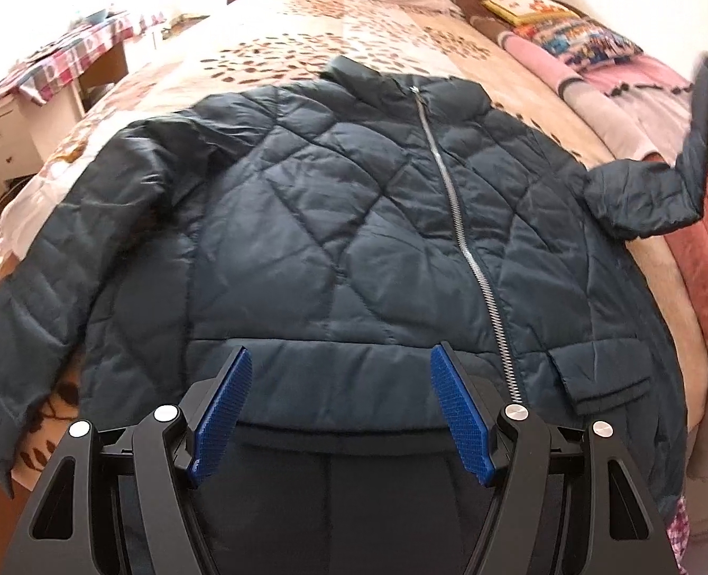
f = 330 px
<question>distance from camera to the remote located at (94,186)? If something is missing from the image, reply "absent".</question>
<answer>absent</answer>
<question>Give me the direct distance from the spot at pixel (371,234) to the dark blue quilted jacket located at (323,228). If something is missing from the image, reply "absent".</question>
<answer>0.034 m</answer>
